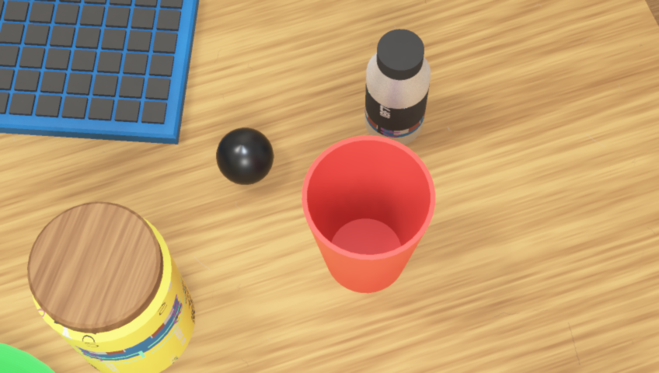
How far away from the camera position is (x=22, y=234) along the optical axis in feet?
2.35

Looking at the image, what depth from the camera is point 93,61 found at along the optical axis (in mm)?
747

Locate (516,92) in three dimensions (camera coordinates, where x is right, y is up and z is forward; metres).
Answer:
(0.136, 0.069, 0.751)

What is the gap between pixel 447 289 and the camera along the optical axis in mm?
695

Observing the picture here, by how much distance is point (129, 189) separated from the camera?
2.385 feet

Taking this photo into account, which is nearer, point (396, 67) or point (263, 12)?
point (396, 67)

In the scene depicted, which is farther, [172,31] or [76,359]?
[172,31]

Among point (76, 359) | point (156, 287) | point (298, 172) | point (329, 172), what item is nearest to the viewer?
point (156, 287)

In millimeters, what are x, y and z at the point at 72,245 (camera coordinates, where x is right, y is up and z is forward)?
(-144, -33, 578)

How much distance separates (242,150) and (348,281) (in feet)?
0.38

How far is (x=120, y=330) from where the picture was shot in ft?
1.89

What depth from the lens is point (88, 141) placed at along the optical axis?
742mm

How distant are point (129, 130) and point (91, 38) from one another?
8.1 cm

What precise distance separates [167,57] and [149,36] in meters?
0.02

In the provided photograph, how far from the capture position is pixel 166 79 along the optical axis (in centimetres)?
74.1

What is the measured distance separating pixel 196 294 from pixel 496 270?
0.20 m

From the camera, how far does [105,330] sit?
0.57 m
